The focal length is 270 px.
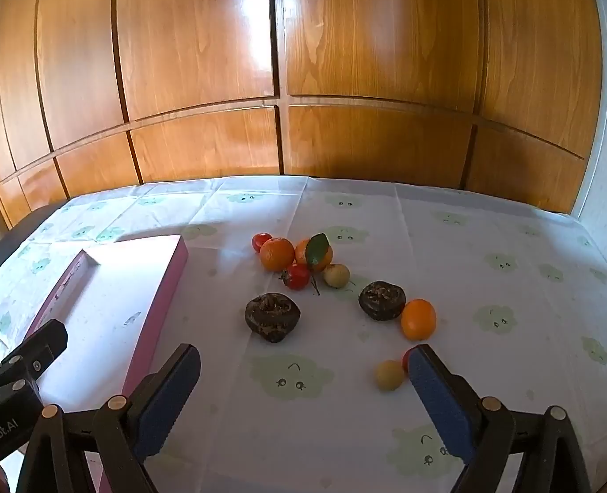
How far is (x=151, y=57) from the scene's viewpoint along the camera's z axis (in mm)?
407

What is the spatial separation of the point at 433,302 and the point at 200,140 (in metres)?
0.528

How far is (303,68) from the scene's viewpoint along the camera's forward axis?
41.7 cm

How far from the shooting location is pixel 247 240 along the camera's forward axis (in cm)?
35.6

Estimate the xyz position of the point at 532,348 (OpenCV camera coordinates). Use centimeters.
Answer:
(24.8, 10.4, 20.0)

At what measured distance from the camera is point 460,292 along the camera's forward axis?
27.4 centimetres

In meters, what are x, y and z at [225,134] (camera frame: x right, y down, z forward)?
(-0.160, -0.234, 0.512)

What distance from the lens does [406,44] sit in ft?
1.181

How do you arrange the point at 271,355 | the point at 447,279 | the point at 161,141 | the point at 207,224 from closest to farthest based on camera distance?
the point at 271,355, the point at 447,279, the point at 207,224, the point at 161,141

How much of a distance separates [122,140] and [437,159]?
2.360ft

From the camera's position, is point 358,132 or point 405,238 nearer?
point 405,238

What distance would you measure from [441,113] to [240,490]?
59.9 cm

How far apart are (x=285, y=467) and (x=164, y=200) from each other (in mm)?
484

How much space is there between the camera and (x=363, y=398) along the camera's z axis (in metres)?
0.185

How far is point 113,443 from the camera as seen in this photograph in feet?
0.137

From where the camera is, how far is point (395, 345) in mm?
225

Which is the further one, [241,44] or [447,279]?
[241,44]

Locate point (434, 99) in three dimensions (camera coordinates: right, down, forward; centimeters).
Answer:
(24.1, -28.0, 41.2)

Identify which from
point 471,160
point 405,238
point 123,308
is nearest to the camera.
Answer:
point 123,308

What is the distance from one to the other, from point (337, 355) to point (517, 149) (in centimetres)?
56.4

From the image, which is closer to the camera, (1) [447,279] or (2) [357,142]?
(1) [447,279]

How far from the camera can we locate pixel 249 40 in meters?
0.390

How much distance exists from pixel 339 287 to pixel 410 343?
0.095 metres
